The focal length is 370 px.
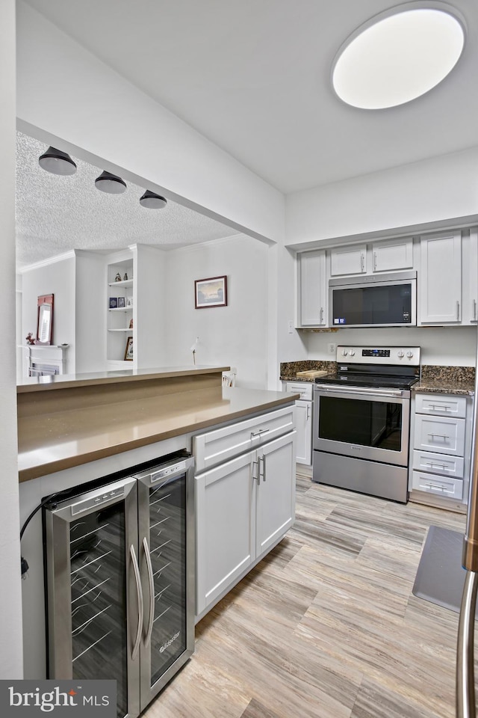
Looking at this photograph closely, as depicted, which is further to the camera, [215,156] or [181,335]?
[181,335]

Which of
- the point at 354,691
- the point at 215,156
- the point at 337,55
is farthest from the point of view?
the point at 215,156

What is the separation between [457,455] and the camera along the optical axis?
2703 millimetres

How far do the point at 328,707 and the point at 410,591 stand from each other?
82cm

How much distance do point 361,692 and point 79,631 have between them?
1045 millimetres

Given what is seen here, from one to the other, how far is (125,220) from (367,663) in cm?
400

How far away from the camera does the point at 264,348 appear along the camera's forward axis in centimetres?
419

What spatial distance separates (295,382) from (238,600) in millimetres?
1982

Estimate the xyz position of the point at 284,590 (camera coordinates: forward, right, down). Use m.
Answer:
(1.88, 0.23, 1.17)

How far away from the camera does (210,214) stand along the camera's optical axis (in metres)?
2.59

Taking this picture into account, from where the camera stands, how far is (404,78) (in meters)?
1.88

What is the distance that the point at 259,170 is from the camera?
2.99 meters

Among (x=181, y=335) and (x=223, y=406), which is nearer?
(x=223, y=406)

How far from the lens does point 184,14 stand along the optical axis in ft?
5.24

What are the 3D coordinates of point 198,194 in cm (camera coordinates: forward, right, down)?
(241, -26, -107)

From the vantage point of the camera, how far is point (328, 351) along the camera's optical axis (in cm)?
386

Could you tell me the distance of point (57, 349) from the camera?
5473 mm

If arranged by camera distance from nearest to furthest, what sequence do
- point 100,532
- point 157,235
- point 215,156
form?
point 100,532
point 215,156
point 157,235

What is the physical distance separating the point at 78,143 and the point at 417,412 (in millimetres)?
2771

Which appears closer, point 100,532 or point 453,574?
point 100,532

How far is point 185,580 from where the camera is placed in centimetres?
145

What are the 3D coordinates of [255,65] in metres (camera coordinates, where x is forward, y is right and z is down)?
(1.88, 0.09, -1.49)

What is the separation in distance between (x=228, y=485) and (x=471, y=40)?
7.61 ft
